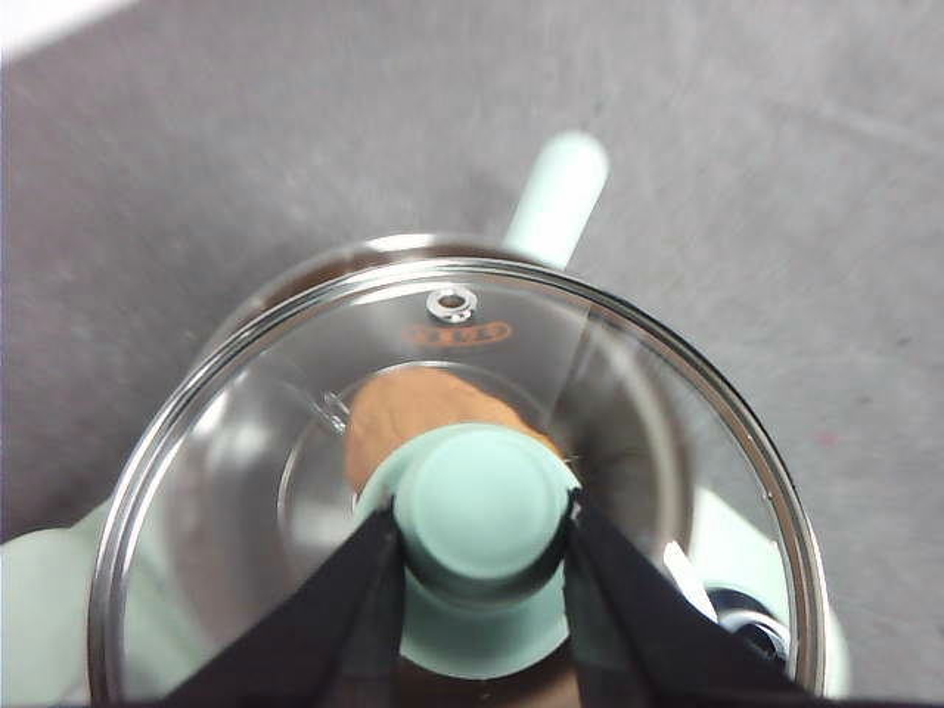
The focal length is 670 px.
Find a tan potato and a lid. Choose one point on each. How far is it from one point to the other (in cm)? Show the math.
Tan potato: pixel (407, 401), depth: about 19.0 cm
Lid: pixel (319, 413), depth: about 18.5 cm
Offset in the image plane: about 2.4 cm
Depth offset = 19.0 - 18.5 = 0.5 cm
Straight-line distance = sqrt(offset in the image plane^2 + depth offset^2) = sqrt(2.4^2 + 0.5^2) = 2.5 cm
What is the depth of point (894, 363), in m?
0.395
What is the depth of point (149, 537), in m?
0.152
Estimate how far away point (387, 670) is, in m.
0.094
